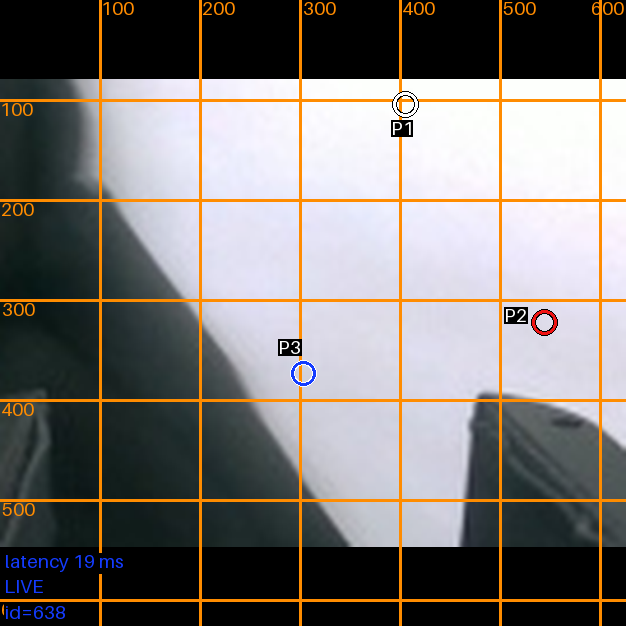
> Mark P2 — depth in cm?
About 18.6 centimeters.
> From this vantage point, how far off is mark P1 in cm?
Its depth is about 21.9 centimeters.
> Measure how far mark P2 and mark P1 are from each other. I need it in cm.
Best guess: 6.0 centimeters.
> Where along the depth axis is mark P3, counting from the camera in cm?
Around 17.5 centimeters.
